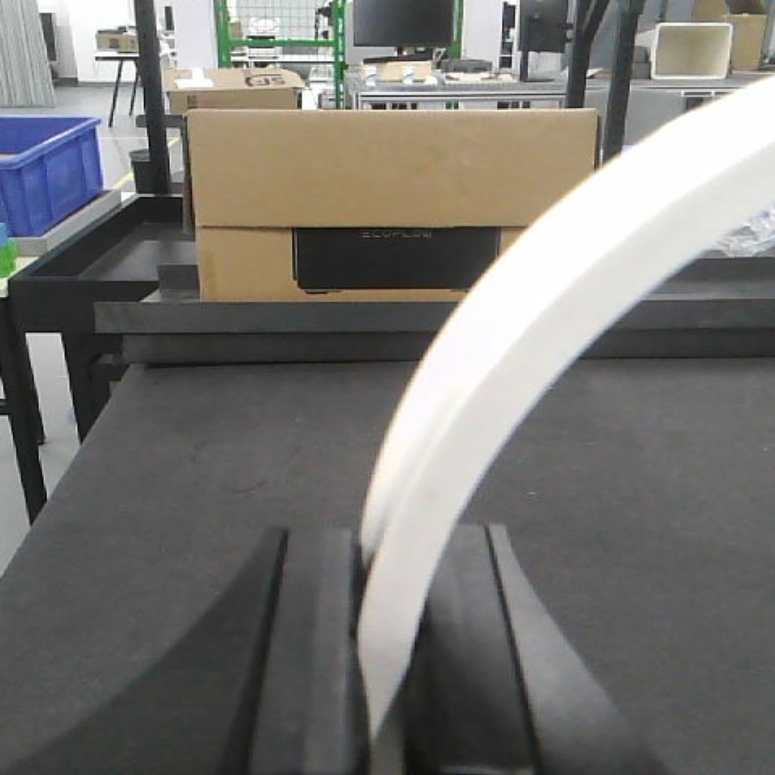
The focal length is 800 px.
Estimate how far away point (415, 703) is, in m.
0.080
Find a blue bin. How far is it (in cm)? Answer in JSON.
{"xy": [21, 170], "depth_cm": 132.7}
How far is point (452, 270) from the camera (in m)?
0.912
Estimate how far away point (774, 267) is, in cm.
111.9
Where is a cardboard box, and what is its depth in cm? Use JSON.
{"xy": [397, 217], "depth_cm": 88.9}
